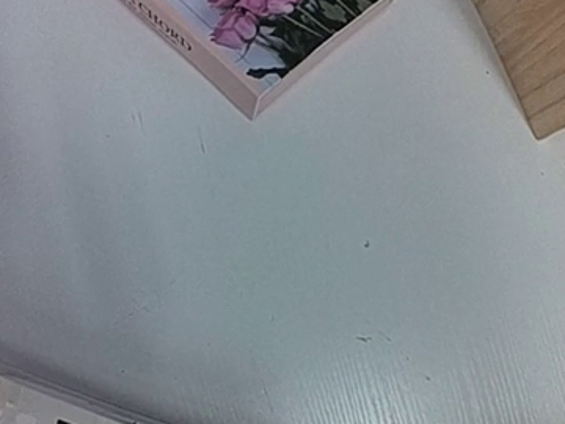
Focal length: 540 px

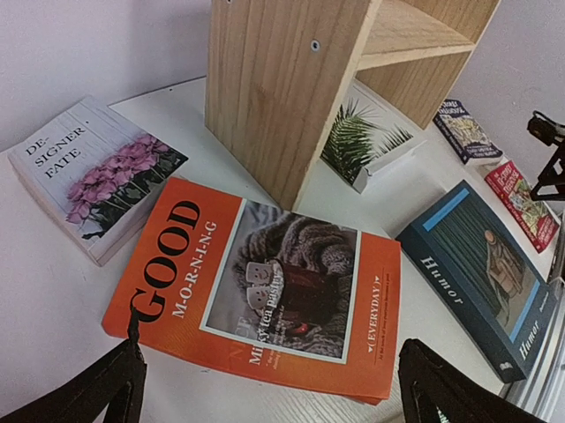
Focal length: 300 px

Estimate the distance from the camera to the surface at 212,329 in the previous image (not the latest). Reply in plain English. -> 323 mm.
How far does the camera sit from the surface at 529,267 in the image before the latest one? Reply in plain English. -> It's roughly 365 mm from the lens.
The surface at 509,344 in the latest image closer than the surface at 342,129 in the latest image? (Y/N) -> Y
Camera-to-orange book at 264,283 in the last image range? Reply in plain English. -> Roughly 275 mm.
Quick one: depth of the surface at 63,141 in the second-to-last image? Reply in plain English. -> Around 332 mm.
